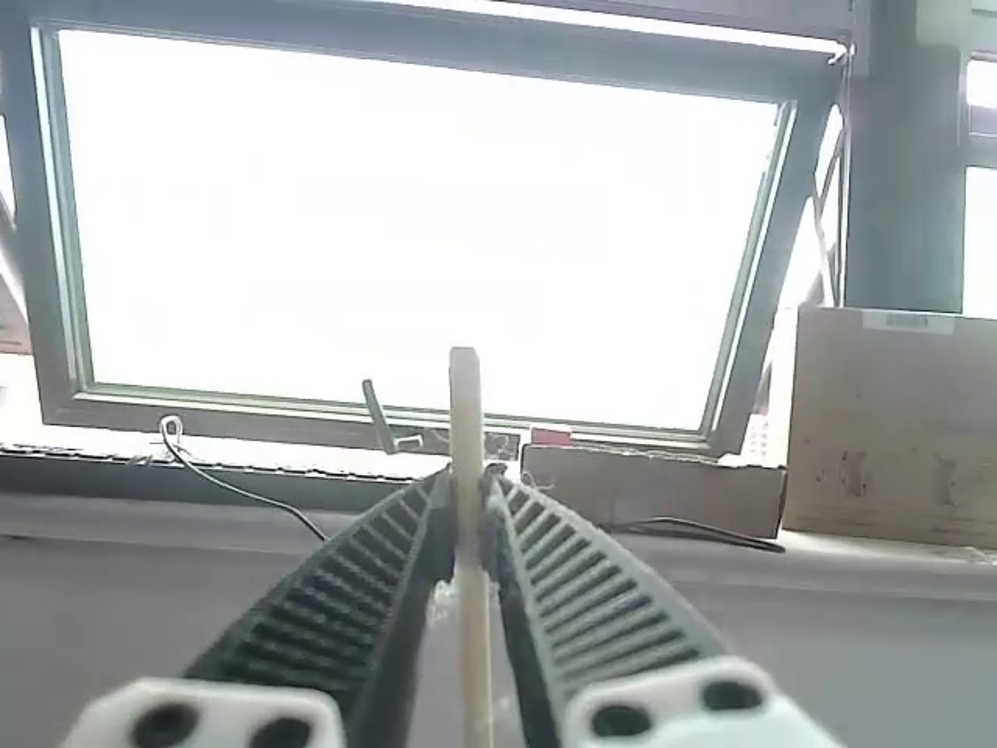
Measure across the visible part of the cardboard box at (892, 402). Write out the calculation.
True size ~ 18.2 cm
Endpoints: (889, 540), (894, 311)
Size in pixels = sqrt((894 - 889)**2 + (540 - 311)**2) = 229 px
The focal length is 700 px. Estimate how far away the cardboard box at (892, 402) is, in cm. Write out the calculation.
Depth = focal length * true size / size in pixels = 700 * 18.2 / 229 = 55.6 cm
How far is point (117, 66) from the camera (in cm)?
77.1
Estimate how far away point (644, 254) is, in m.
0.828
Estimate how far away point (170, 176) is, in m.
0.815
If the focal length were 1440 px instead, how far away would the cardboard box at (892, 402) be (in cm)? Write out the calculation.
Depth = focal length * true size / size in pixels = 1440 * 18.2 / 229 = 114.4 cm
